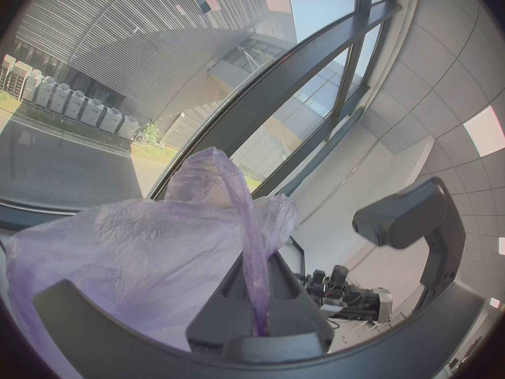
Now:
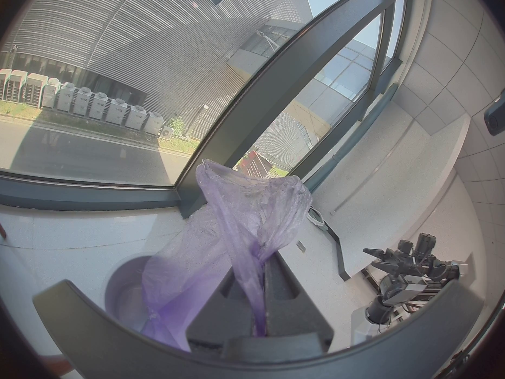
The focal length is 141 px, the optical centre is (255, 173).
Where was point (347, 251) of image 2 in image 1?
[308, 263]
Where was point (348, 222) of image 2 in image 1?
[311, 235]
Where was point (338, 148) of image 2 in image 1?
[302, 167]
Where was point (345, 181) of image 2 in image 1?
[310, 198]
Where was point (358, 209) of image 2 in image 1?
[321, 224]
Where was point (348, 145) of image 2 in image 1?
[312, 165]
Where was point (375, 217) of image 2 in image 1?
[336, 231]
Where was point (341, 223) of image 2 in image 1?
[305, 237]
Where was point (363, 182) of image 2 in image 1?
[326, 198]
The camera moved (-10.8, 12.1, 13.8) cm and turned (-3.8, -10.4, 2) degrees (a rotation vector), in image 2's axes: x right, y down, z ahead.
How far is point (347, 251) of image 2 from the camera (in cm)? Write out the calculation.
Same point in image 1: (308, 263)
Lens distortion: too large to triangulate
Estimated depth: about 175.4 cm
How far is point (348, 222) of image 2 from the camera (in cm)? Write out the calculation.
Same point in image 1: (311, 235)
Lens distortion: too large to triangulate
Estimated depth: about 225.2 cm
